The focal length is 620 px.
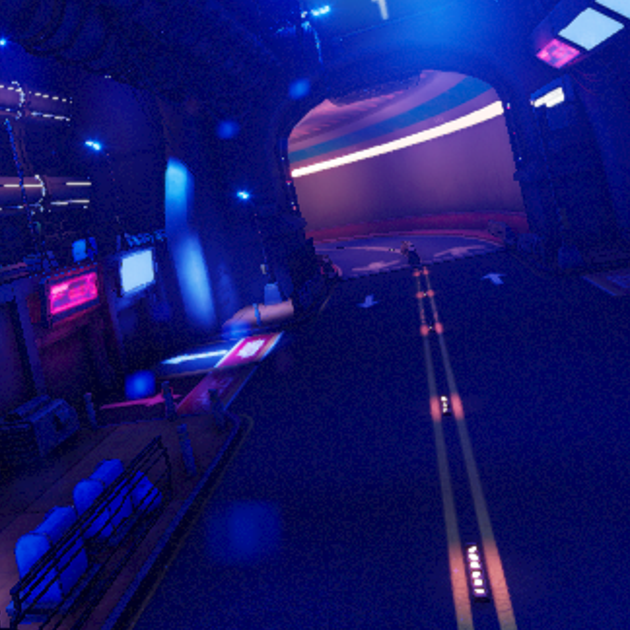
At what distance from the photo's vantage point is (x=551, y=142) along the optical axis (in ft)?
102

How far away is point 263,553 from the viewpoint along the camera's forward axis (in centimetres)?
1069

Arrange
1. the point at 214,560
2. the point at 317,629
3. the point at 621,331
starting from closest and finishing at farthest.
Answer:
the point at 317,629
the point at 214,560
the point at 621,331

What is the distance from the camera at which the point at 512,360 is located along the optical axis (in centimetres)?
1763

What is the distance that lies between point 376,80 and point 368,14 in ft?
21.0

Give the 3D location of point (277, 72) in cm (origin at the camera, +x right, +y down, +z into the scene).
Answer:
(-200, -1266, 3088)

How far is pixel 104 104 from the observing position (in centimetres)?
3180

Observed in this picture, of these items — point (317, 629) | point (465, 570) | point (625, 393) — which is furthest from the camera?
point (625, 393)

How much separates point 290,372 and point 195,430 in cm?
499

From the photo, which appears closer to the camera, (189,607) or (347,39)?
(189,607)

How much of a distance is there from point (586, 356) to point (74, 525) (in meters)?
12.8

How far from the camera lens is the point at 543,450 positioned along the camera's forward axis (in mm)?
12470

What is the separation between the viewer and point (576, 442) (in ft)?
41.1

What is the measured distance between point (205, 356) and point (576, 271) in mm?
15150

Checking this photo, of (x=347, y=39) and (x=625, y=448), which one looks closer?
(x=625, y=448)

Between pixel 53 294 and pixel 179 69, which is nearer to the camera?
pixel 53 294

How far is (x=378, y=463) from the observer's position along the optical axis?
13.1m

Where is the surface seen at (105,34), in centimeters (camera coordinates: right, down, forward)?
(-568, -764, 1538)

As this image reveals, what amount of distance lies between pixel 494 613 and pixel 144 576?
5.10m

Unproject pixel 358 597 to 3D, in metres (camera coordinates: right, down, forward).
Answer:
(0.49, 3.70, 9.25)

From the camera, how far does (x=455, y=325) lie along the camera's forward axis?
2229 cm

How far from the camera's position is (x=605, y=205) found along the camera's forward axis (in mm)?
31092

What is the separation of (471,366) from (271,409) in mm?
5481
